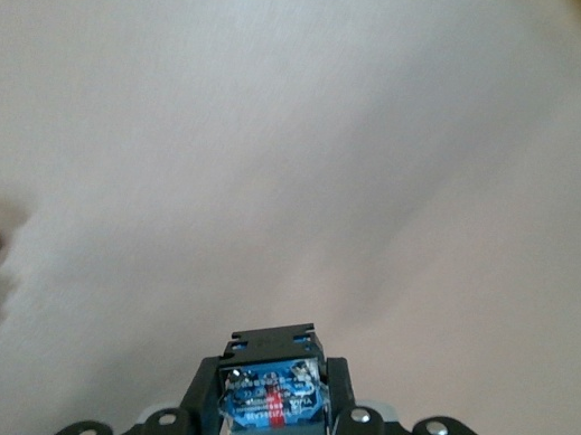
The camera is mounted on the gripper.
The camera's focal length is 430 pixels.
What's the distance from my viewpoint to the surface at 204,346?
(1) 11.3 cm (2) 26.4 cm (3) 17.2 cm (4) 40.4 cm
(2)
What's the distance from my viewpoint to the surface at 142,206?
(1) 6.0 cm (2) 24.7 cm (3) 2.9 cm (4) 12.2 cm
(2)
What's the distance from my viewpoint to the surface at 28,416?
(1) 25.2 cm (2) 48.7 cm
(1)
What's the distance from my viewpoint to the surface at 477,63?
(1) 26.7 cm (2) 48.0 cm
(1)
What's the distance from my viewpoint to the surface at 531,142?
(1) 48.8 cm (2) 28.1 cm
(2)
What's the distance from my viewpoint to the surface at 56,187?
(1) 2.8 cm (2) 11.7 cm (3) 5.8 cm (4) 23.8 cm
(4)
